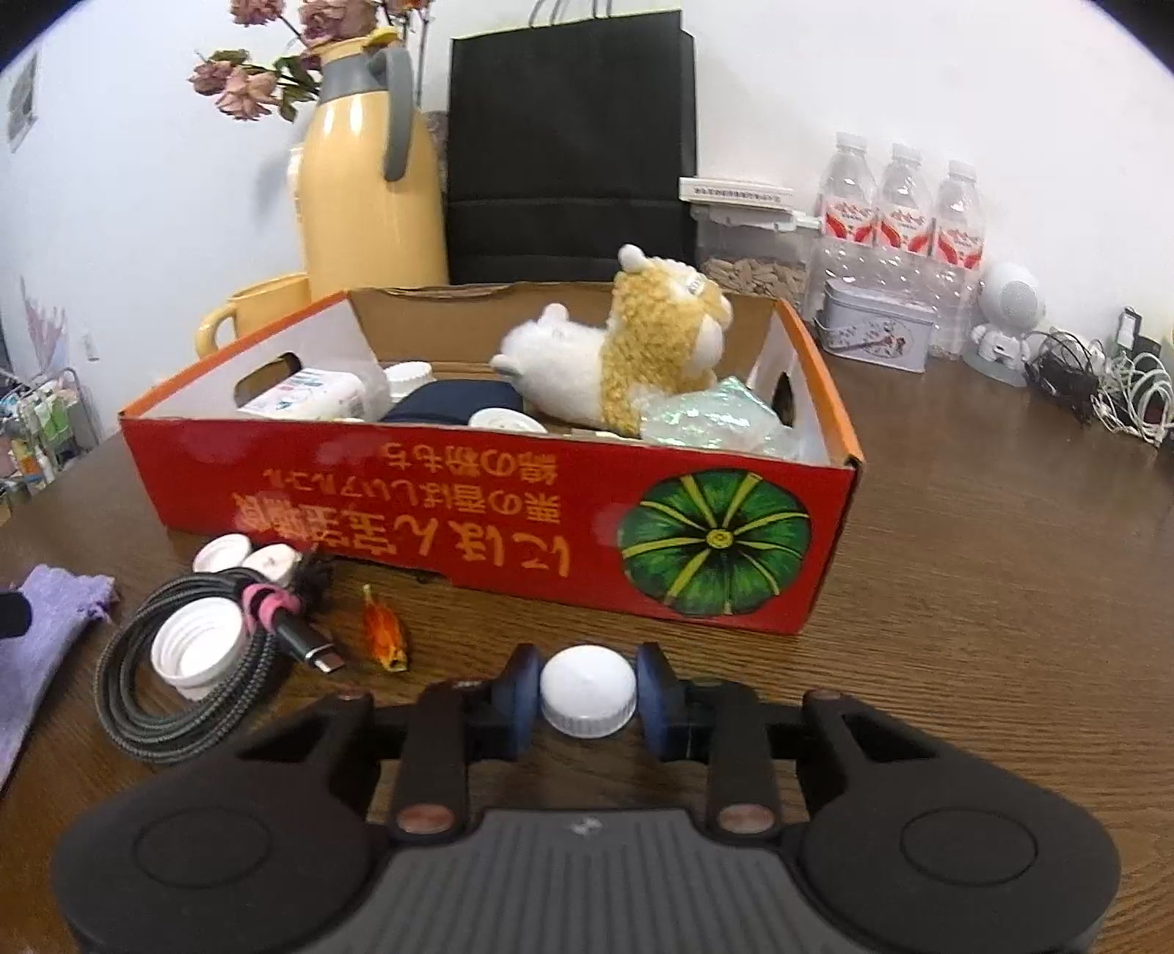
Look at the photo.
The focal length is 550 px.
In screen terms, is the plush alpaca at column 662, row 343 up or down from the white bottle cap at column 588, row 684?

up

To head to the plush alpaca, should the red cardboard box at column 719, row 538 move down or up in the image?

up

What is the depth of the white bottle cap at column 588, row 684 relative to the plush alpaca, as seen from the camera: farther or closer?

closer

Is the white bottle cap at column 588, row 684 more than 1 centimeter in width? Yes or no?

yes

